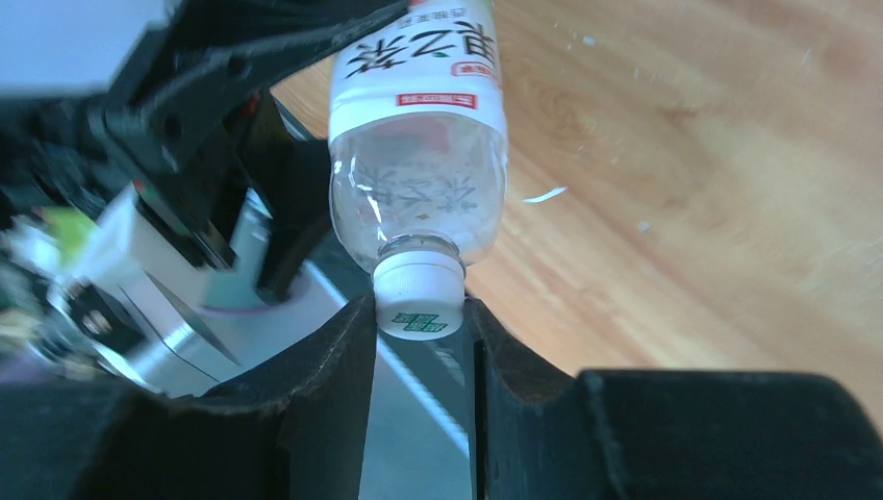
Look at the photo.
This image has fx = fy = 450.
Given the fingertips' 110 millimetres straight-line range, does the bottle @ (419, 157) lie in range?
Answer: yes
Is the white cap @ (419, 297) out of reach for the gripper fingertips if they can only go 20 millimetres in a straight line?
Answer: no
